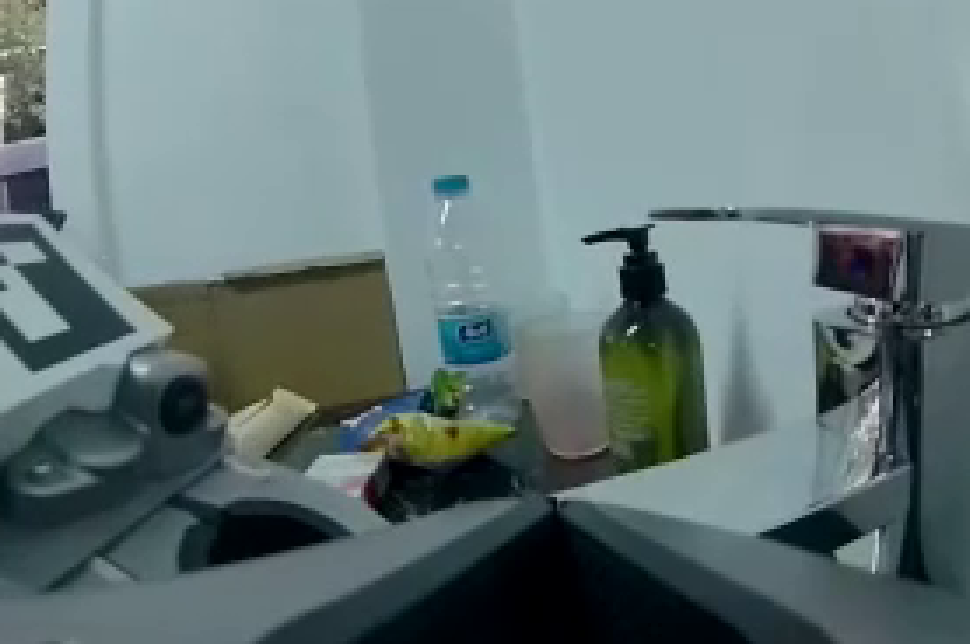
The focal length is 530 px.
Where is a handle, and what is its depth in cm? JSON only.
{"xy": [905, 260], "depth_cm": 11.8}
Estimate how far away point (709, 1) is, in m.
0.30
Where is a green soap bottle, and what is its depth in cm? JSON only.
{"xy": [646, 348], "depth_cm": 27.8}
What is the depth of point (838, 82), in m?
0.22
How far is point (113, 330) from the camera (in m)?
0.12
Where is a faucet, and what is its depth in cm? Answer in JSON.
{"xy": [912, 344], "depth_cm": 12.0}
